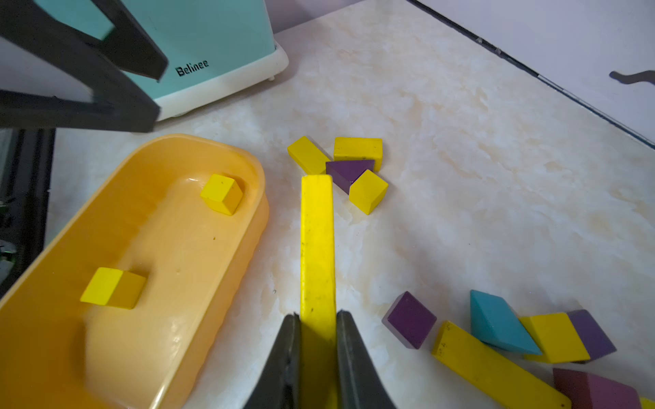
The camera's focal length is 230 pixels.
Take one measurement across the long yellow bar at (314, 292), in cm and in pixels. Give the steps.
Real size ≈ 1.4 cm
Endpoints: (301, 292), (335, 292)
Apparent size = 335 - 301 = 34 px
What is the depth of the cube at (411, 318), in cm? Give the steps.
Real size ≈ 3.3 cm
Endpoints: (396, 336), (423, 305)
Apparent size = √((423 - 396)² + (336 - 305)²) = 41 px
Depth = focal length · real size / apparent size = 230 · 3.3 / 41 = 18.5 cm
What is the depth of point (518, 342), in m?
0.17
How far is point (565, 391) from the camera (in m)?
0.17
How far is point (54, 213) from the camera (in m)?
0.30
